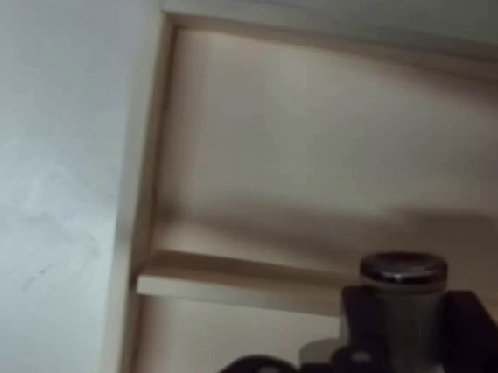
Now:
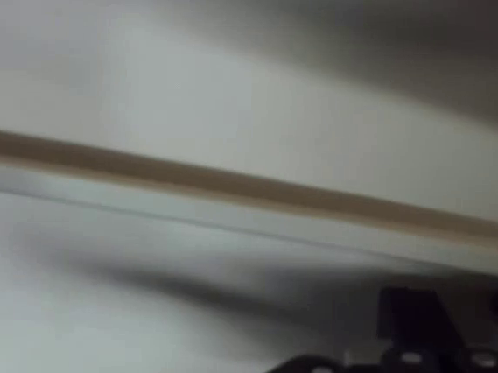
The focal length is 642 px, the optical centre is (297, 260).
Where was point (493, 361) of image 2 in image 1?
on the gripper
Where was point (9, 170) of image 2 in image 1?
[288, 295]
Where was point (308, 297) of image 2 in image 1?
out of view
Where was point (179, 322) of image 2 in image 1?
out of view
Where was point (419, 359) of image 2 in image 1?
on the gripper
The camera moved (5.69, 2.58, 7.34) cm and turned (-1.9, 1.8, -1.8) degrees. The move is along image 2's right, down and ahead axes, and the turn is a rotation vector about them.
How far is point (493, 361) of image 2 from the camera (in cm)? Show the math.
Match in image 1: it moves with the camera, so can't triangulate
Depth by eye ≈ 12.7 cm
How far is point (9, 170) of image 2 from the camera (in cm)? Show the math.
Match in image 1: (288, 295)
Lens distortion: small
Without the rotation = (288, 295) rotated by (1.9, -1.8, 1.8) degrees = (267, 273)
Parallax in x = 267 - 9 = 258 px
Pixels from centre = 267 - 297 = -30 px
Depth = (focal length · move right - pixels from centre · move ahead) / parallax = (642 · 5.69 - (-30) · 7.34) / 258 = (3652.98 - (-220.2)) / 258 = 3873.18 / 258 = 15.0 cm
